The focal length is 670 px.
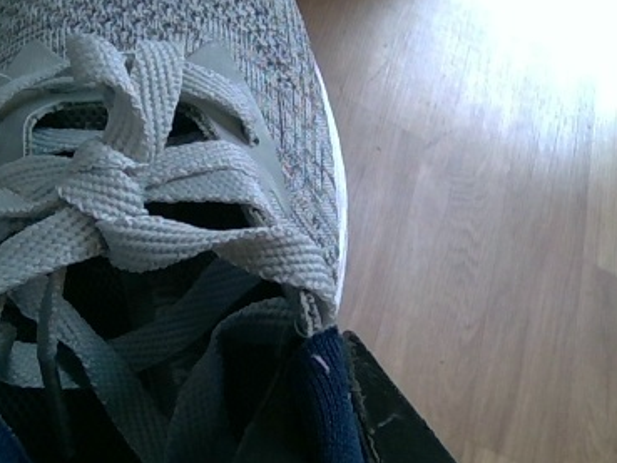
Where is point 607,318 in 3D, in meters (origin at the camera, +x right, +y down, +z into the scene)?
(0.332, 0.096, 0.758)

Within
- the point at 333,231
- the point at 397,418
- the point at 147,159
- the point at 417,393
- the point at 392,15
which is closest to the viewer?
the point at 397,418

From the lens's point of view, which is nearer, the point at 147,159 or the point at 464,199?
the point at 147,159

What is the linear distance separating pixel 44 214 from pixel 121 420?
4.2cm

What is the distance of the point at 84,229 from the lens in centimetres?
9.1

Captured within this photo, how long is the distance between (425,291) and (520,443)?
168mm

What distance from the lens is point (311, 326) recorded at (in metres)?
0.088

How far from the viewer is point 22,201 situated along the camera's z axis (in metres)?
0.096

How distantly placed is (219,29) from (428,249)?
0.560m

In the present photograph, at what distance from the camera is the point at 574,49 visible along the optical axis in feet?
3.052

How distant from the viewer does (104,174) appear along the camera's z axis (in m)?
0.094

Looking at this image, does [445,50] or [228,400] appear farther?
[445,50]

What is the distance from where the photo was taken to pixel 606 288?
775 mm

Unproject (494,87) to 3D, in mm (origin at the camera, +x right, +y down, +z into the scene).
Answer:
(228, -178, 826)

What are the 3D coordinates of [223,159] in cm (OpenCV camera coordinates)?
(-1.3, -1.1, 10.3)

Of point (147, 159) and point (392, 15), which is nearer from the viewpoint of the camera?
point (147, 159)

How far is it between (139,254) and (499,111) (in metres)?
0.781

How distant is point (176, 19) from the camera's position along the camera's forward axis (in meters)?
0.148

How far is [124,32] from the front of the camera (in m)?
0.142

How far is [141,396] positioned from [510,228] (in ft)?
2.221

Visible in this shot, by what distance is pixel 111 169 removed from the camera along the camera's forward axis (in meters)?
0.095

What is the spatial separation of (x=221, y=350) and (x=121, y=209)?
1.34 inches

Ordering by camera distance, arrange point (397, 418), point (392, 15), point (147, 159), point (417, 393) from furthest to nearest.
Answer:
point (392, 15)
point (417, 393)
point (147, 159)
point (397, 418)
